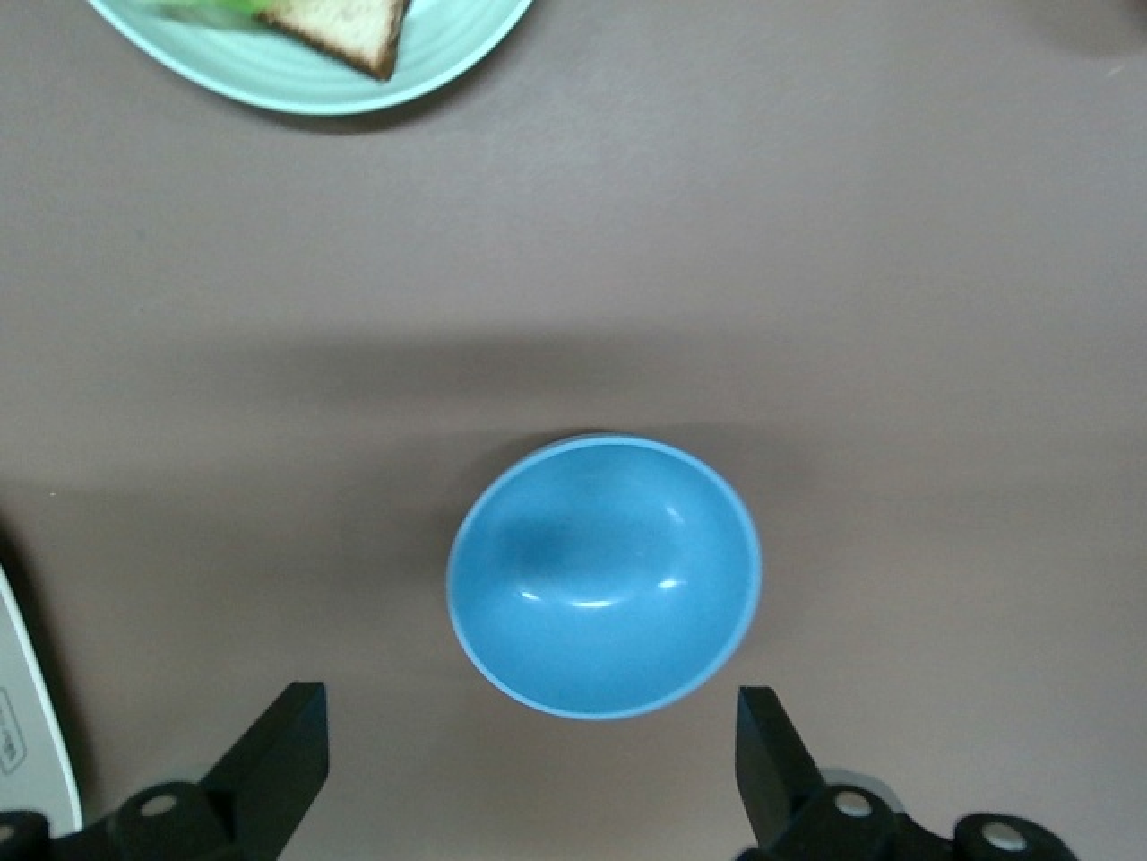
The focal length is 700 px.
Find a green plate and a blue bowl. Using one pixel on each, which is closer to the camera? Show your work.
Green plate: pixel (224, 52), depth ~ 26.2 cm
Blue bowl: pixel (606, 565), depth ~ 34.3 cm
Compare the depths: 26.2 < 34.3
Closer to the camera: green plate
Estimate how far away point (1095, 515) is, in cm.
37.3
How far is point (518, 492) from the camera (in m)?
0.312
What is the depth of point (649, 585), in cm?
34.4
